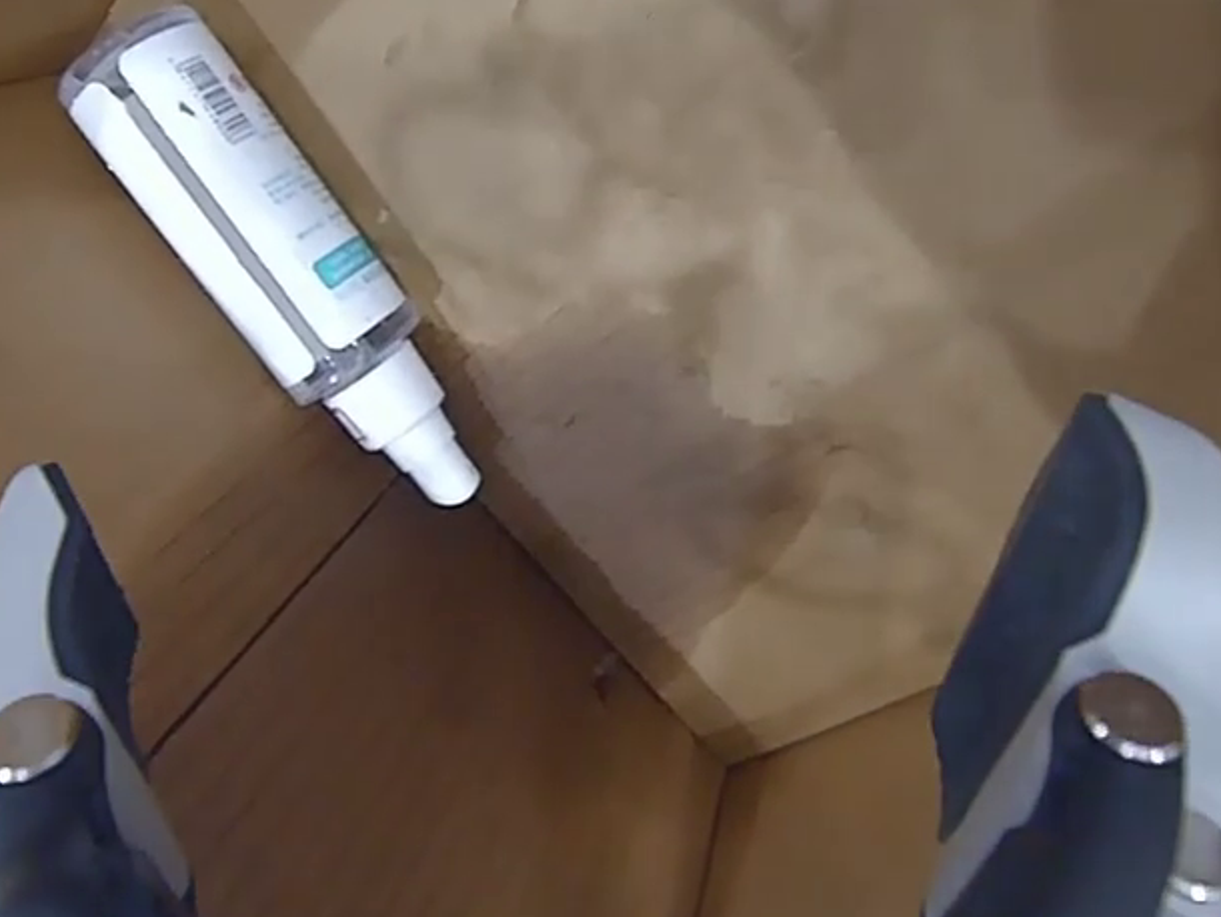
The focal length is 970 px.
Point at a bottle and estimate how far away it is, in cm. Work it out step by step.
Location: (261, 231)
Endpoints: (109, 32), (462, 503)
Apparent size = √((462 - 109)² + (503 - 32)²) = 589 px
True size ≈ 14.3 cm
Distance from the camera = focal length × true size / apparent size = 970 × 14.3 / 589 = 23.6 cm
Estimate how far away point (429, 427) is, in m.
0.256
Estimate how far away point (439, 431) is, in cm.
25.8
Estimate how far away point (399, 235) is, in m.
0.258
